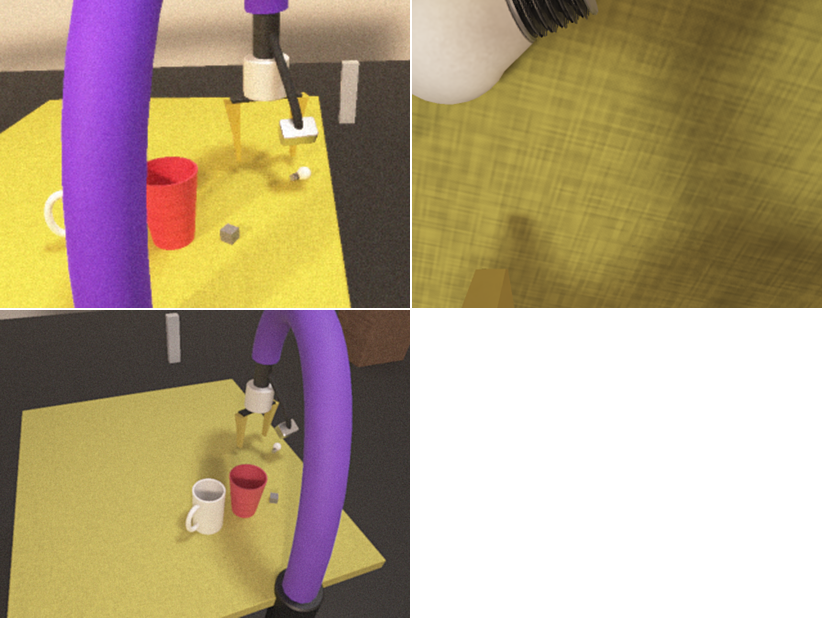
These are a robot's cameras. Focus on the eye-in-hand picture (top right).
Between the bulb located at <468, 34> and the spot at pixel <520, 181>, which is further from where the shot was taken?
A: the bulb located at <468, 34>
B: the spot at pixel <520, 181>
Answer:
B
For the log: distance between the spot at pixel <520, 181> and the bulb located at <468, 34>?
A: 4.6 cm
B: 2.4 cm
C: 16.7 cm
D: 8.8 cm
Answer:
A
the depth at the spot at pixel <457, 146>?
A: 29.1 cm
B: 14.8 cm
C: 10.5 cm
D: 20.7 cm
Answer:
C
The spot at pixel <691, 168> — depth?
A: 11.2 cm
B: 45.1 cm
C: 17.8 cm
D: 28.4 cm
Answer:
A
Could you check if the spot at pixel <641, 198> is closer to the camera than 5 cm?
A: Yes
B: No
Answer:
B
